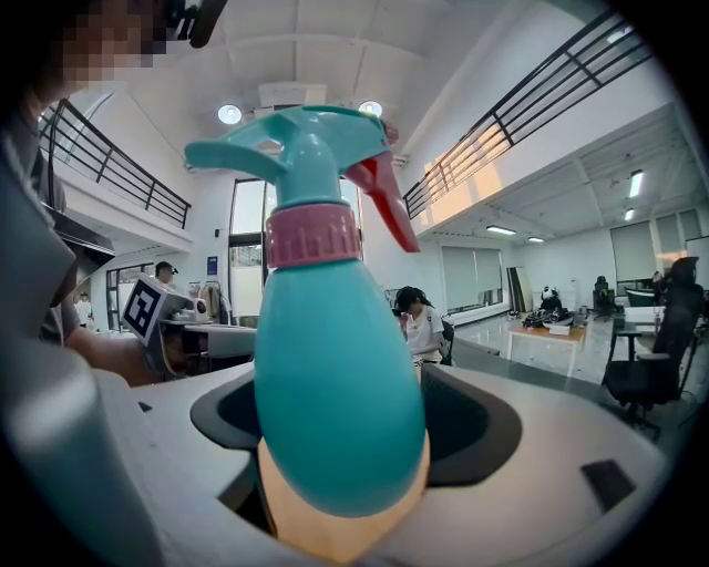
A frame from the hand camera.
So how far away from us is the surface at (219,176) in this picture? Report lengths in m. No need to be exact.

3.43

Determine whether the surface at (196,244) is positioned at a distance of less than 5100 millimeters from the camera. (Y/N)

Y.

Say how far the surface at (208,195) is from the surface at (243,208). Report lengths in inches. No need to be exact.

42

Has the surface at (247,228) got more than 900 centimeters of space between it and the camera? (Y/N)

N.

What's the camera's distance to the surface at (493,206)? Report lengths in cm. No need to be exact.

251

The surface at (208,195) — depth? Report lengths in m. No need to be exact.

3.34

